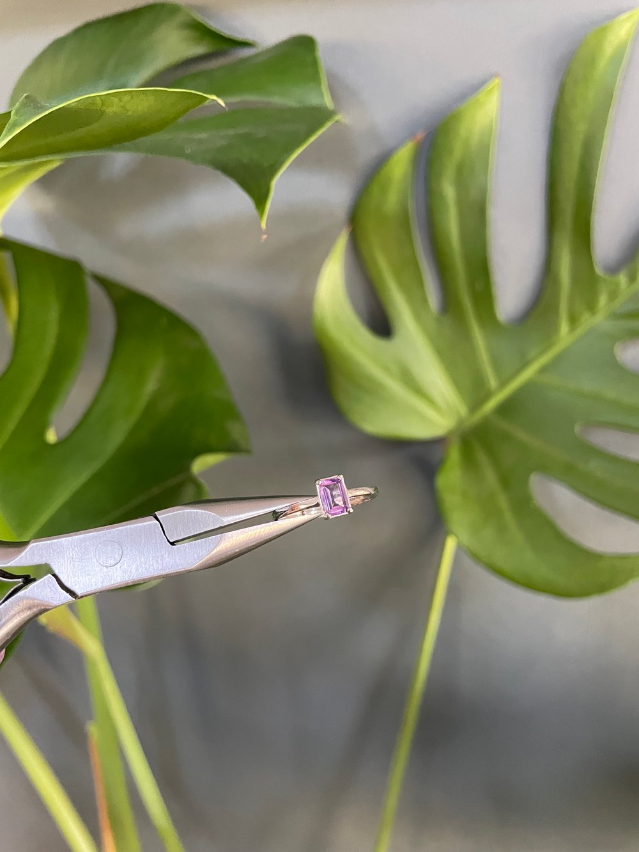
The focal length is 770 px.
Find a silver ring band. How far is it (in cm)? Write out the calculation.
Position in the image: (317, 507)
Edges: (273, 516), (377, 491)
Apparent size = √((377 - 273)² + (516 - 491)²) = 107 px
True size ≈ 2.0 cm
Depth = focal length × true size / apparent size = 770 × 2.0 / 107 = 14.4 cm
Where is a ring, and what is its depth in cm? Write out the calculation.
Position in the image: (330, 499)
Edges: (273, 514), (376, 488)
Apparent size = √((376 - 273)² + (514 - 488)²) = 106 px
True size ≈ 2.0 cm
Depth = focal length × true size / apparent size = 770 × 2.0 / 106 = 14.5 cm
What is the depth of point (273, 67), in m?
0.21
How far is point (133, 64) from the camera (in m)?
0.21
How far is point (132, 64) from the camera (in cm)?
21.2
